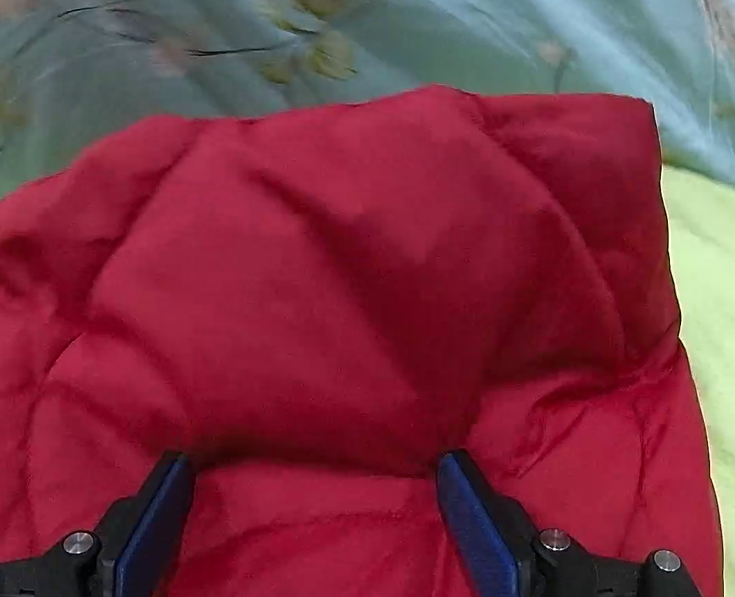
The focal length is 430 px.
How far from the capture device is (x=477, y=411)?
11.3 cm

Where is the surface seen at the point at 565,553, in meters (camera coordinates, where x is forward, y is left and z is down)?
(0.066, -0.040, 0.047)

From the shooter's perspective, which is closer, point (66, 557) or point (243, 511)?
point (66, 557)

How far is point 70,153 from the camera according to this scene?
259mm

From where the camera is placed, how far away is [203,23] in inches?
8.08

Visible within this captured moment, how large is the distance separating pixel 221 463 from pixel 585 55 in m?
0.28

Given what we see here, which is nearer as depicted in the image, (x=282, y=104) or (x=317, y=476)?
(x=317, y=476)

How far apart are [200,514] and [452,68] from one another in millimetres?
248

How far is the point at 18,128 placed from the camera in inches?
9.24

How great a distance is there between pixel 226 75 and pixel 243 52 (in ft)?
0.06

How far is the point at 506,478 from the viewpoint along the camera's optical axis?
0.338ft

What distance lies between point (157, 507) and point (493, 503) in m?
0.07

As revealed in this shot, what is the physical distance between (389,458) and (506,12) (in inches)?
9.27

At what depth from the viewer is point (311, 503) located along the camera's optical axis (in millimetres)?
99

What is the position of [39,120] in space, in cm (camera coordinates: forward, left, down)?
(23.3, 24.1, -14.7)

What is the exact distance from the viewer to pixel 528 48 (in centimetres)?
20.5

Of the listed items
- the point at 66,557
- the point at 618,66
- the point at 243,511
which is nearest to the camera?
the point at 66,557

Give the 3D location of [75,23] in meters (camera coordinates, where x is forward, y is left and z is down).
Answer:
(0.189, 0.182, -0.193)

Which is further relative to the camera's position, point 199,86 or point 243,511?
point 199,86

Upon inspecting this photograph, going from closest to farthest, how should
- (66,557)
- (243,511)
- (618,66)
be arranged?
(66,557)
(243,511)
(618,66)

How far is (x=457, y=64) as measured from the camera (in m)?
0.22

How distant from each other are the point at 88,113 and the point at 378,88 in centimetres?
20.3

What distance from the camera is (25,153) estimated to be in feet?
0.82
